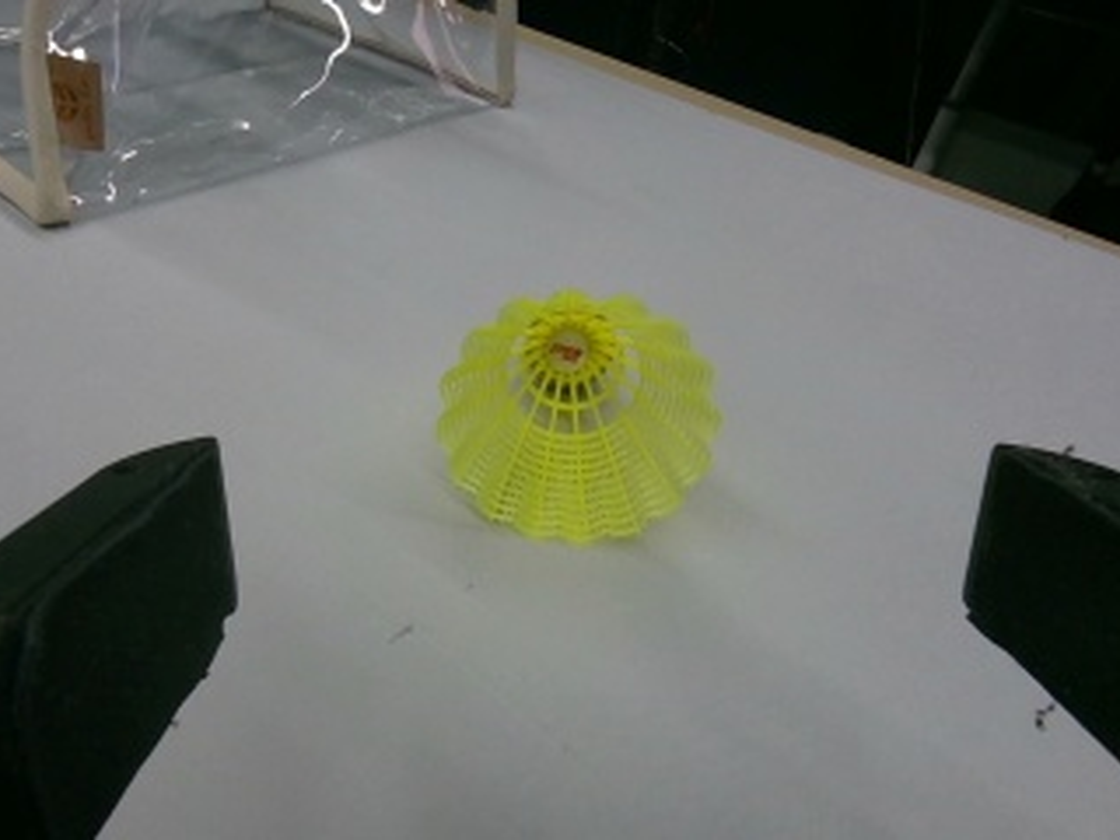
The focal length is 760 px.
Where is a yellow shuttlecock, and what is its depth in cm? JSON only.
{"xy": [579, 425], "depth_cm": 21.8}
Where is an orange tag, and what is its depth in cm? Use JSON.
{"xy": [75, 75], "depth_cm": 26.8}
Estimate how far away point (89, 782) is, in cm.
6.0
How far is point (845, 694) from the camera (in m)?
0.169
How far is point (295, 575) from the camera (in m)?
0.173
